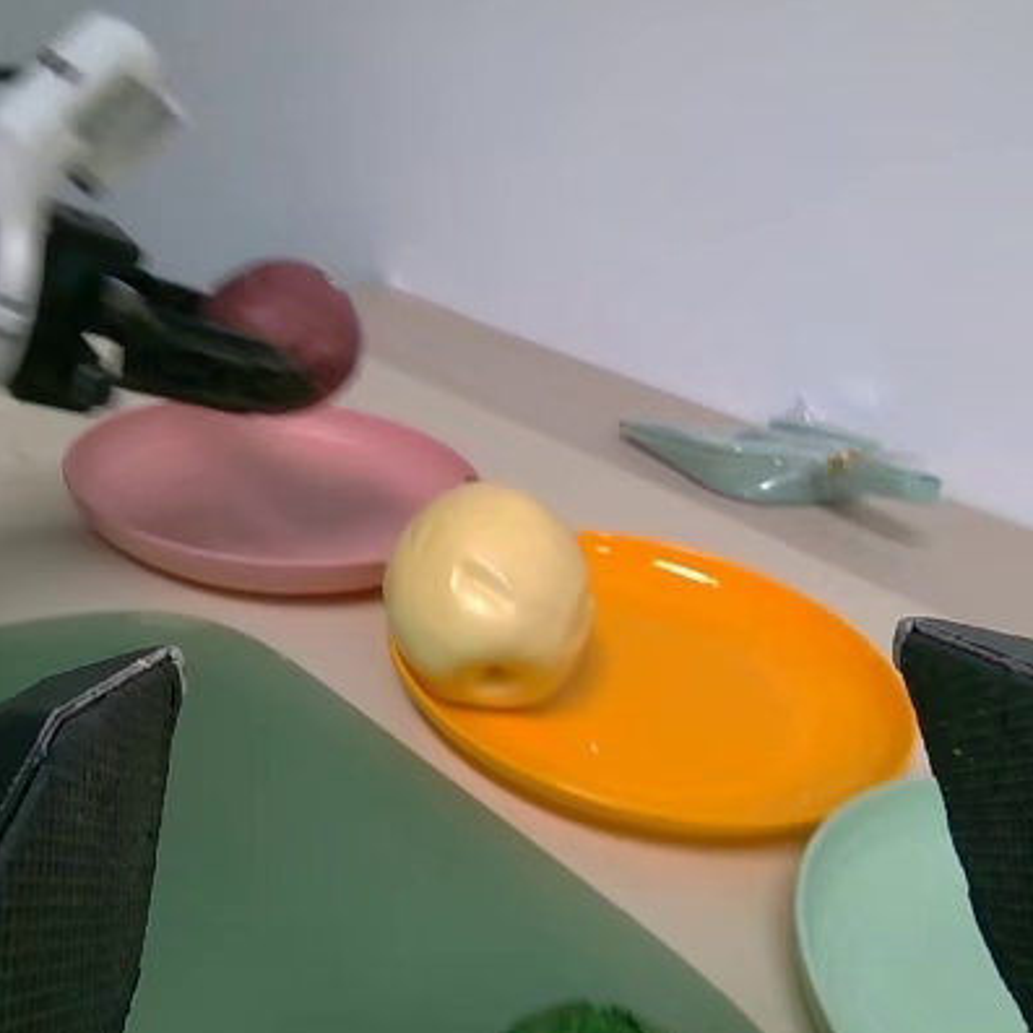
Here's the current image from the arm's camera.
> In the picture, does the path from the mint green plate at 872,997 to the pale yellow fruit at 490,602 go down or up?
up
> Is the pale yellow fruit at 490,602 too wide to go between the gripper's fingers at their full opening of 3cm?
yep
> In comparison with the pale yellow fruit at 490,602, is the mint green plate at 872,997 positioned left or right in the photo?
right
> hey, quick one: if someone slid the mint green plate at 872,997 over to the yellow plate at 727,711, would it be getting closer to the camera or farther from it?
farther
> The mint green plate at 872,997 stays where it is. Does the yellow plate at 727,711 need to move up or down in the image to get there?
down
> I need the pale yellow fruit at 490,602 at the yellow plate at 727,711. Do I move it left or right in the picture?
right
